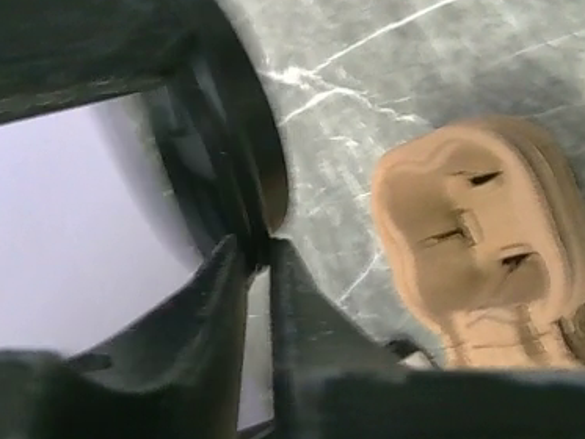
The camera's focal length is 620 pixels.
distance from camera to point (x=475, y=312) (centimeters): 30.9
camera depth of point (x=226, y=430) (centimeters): 11.9
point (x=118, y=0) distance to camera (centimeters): 10.5
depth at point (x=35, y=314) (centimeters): 58.2
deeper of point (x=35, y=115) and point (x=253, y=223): point (x=253, y=223)
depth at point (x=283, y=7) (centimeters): 45.2
